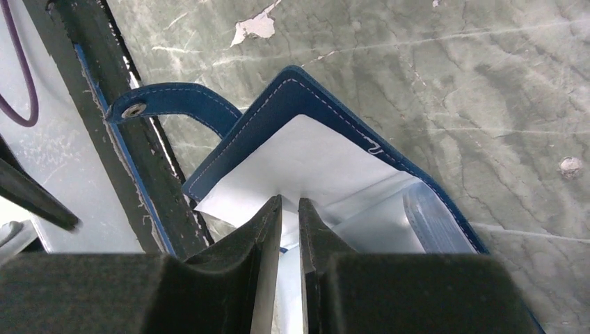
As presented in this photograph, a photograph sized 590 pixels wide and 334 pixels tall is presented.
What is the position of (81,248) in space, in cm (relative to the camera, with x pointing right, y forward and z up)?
(-32.9, 44.9, -12.5)

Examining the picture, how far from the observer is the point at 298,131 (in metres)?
0.118

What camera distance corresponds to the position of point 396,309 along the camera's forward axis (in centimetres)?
3.0

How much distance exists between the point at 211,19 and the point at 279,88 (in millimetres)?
106

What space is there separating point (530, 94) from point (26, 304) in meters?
0.137

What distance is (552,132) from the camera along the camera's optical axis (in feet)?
0.343

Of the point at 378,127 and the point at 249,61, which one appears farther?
the point at 249,61

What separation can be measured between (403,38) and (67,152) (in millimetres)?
411

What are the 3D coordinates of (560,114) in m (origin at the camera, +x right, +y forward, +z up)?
(0.089, 0.102, 0.017)

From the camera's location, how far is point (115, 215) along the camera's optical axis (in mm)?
336

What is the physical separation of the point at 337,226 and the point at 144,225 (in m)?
0.229

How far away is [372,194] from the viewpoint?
0.431ft

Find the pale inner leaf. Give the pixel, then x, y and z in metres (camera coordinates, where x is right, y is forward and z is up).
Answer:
(289, 203), at (-0.005, 0.146, -0.018)

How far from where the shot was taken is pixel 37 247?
0.831 meters

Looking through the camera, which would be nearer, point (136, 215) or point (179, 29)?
point (179, 29)

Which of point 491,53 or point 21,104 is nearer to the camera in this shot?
point 491,53

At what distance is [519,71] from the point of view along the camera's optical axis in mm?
105

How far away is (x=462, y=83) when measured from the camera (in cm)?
11.6
